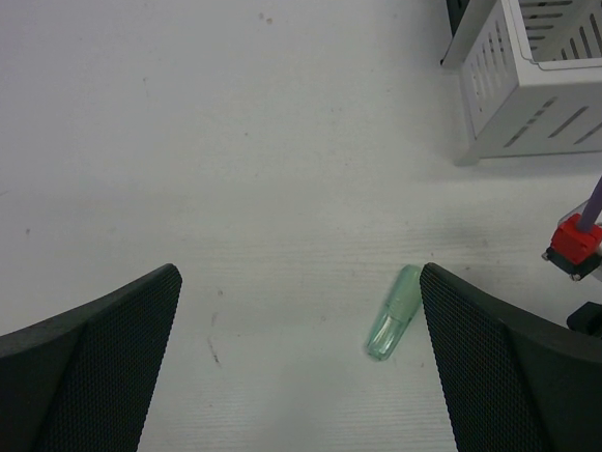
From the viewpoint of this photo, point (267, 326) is 348mm away.
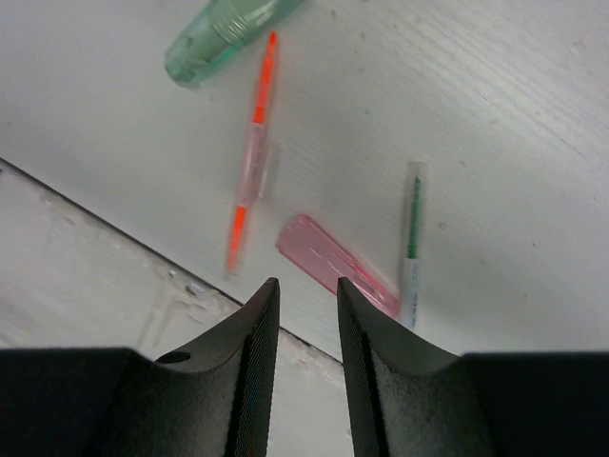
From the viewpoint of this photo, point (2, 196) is 240mm away.
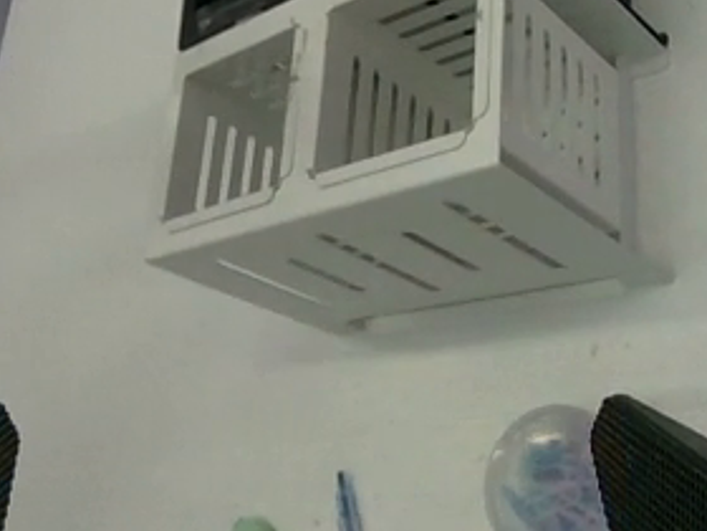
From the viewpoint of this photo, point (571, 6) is 398mm away.
